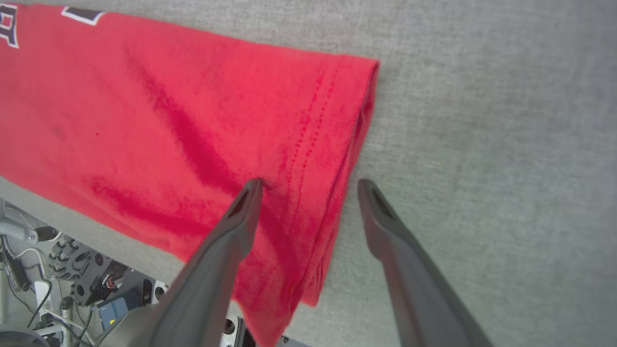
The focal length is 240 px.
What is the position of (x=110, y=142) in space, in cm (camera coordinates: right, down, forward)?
(-12.3, -1.9, 14.7)

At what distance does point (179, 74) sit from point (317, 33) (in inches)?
2.80

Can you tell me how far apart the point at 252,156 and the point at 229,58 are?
0.155 feet

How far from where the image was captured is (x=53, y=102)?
0.154 metres

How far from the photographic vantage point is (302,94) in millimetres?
102

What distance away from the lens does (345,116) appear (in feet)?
0.320

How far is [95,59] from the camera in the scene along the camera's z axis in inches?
5.11

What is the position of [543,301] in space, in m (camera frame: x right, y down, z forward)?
(0.100, 0.054, 0.099)

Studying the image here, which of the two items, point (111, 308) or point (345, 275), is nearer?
point (345, 275)

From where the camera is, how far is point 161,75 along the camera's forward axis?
122 mm

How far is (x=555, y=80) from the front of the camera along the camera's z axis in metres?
0.085

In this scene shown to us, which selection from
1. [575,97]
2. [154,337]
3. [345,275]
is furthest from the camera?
[345,275]

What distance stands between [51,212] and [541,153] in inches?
13.39

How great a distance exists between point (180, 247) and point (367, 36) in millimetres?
152

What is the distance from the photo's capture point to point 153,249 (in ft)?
0.553

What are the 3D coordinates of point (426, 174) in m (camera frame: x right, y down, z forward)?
(0.049, 0.000, 0.102)

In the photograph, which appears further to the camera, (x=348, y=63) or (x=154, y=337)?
(x=348, y=63)

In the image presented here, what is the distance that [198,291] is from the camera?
6.1 cm

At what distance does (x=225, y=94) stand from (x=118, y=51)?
0.218 feet

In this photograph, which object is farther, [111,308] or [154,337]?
[111,308]

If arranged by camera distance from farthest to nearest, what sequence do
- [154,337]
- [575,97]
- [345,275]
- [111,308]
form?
1. [111,308]
2. [345,275]
3. [575,97]
4. [154,337]

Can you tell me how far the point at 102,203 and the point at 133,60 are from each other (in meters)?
0.100

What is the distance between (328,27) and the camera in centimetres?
10.2
